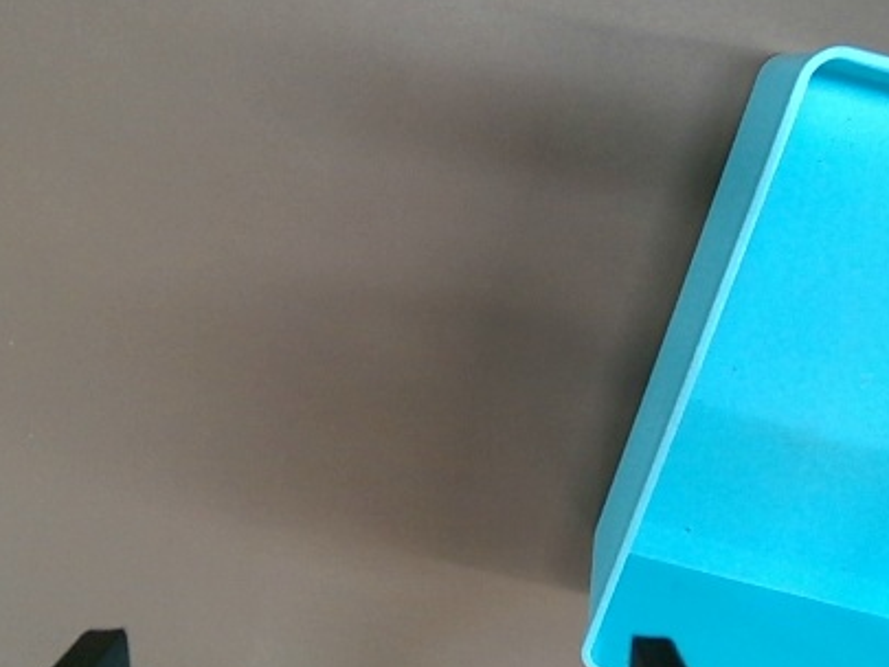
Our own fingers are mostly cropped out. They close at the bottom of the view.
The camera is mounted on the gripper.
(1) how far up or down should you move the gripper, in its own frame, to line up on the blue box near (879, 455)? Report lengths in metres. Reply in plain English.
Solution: The gripper's vertical error to the blue box near (879, 455), expressed in its own frame, is 0.039 metres down.
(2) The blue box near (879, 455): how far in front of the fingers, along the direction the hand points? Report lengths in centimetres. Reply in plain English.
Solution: In the pointing direction, the distance still to close between the jaws and the blue box near (879, 455) is 31.7 centimetres.
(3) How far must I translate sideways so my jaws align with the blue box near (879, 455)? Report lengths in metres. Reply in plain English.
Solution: In the left-right direction, the blue box near (879, 455) is displaced from the claw by 0.264 metres to the right.
